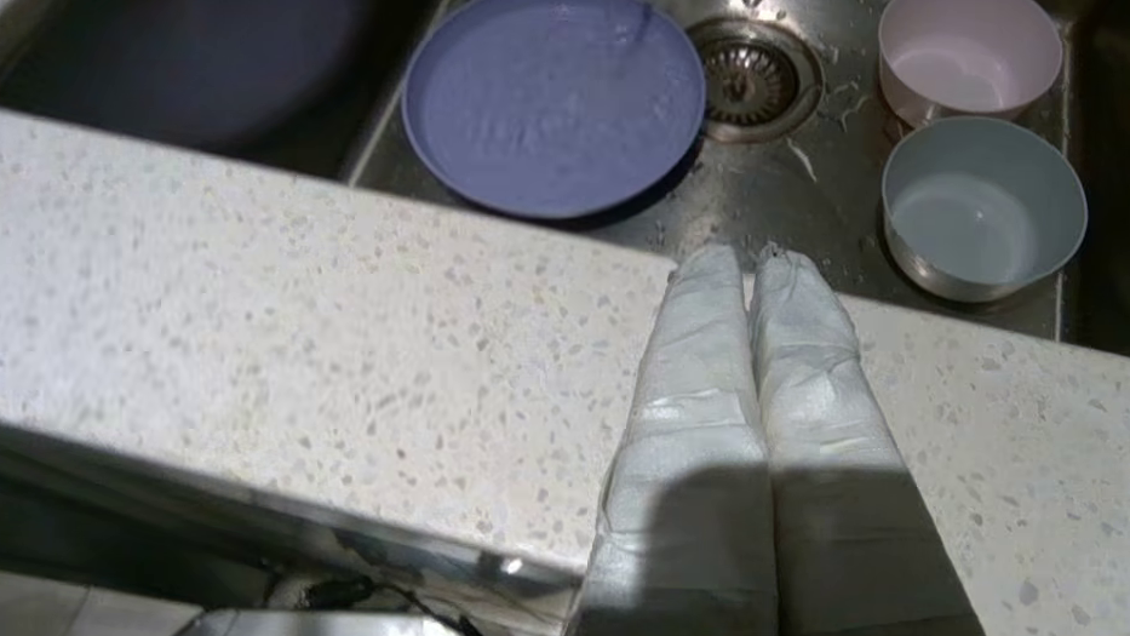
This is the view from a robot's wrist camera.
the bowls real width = 122 mm
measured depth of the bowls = 516 mm
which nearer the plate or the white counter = the white counter
